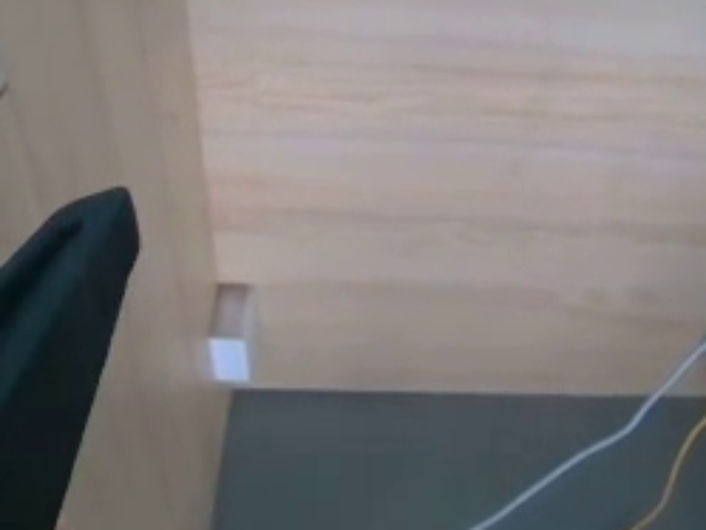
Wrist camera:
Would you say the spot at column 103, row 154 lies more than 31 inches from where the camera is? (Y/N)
N.
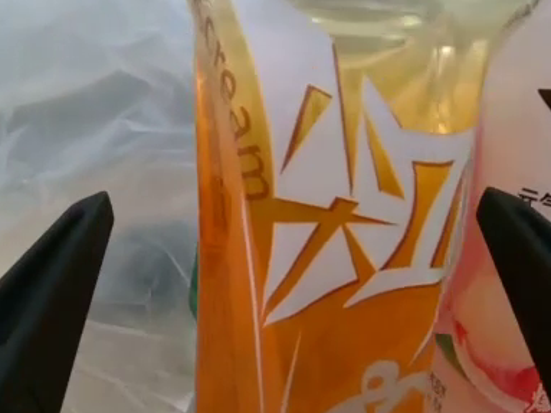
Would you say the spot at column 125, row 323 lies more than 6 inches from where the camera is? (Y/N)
Y.
